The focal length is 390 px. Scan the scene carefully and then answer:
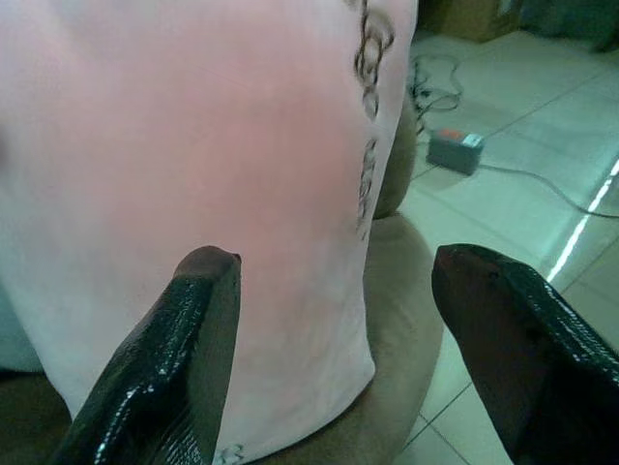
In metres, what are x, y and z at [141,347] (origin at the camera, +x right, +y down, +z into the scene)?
(-0.026, 0.019, 0.062)

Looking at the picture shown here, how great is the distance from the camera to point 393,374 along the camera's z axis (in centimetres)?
43.7

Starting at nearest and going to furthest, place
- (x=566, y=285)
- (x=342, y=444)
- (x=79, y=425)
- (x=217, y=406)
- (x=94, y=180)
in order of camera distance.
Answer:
1. (x=79, y=425)
2. (x=217, y=406)
3. (x=94, y=180)
4. (x=342, y=444)
5. (x=566, y=285)

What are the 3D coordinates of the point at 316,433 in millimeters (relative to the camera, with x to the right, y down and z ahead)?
(8, 199, 383)

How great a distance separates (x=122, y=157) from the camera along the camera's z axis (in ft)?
0.54

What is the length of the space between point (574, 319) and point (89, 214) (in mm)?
176

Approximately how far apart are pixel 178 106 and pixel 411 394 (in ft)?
1.31

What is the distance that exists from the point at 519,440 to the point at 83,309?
0.646ft

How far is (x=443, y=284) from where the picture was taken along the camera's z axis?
0.10 metres

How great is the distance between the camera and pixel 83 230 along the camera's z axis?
0.17m

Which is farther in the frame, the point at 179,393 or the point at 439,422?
the point at 439,422

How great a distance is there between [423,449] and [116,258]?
72.3 centimetres

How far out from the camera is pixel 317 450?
0.37 m

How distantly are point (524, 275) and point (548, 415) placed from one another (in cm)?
2.5

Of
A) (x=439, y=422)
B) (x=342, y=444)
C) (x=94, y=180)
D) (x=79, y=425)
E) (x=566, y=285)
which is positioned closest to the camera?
(x=79, y=425)

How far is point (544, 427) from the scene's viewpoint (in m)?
0.06

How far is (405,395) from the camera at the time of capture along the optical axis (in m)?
0.43

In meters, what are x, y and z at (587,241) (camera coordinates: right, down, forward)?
(0.719, 0.033, 1.011)

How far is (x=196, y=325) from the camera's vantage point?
0.07 m

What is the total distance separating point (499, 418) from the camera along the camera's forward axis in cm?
7.6

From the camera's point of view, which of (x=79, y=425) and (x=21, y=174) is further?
(x=21, y=174)

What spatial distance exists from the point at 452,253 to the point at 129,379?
0.251 ft

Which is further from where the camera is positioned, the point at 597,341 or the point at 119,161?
the point at 119,161
